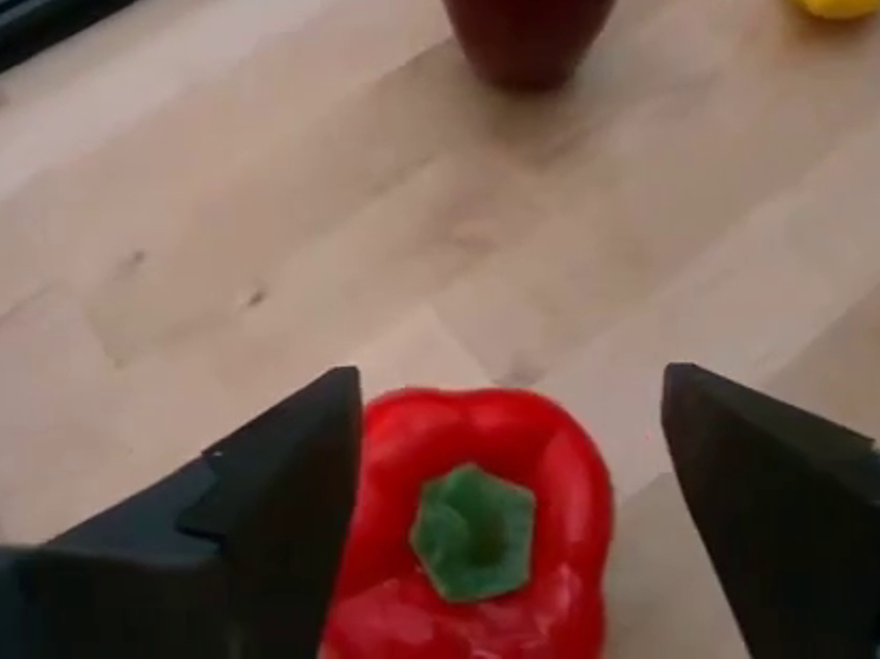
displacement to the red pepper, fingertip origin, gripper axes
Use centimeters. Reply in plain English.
Should be 0.4 cm to the left, 4.3 cm down and 2.2 cm forward.
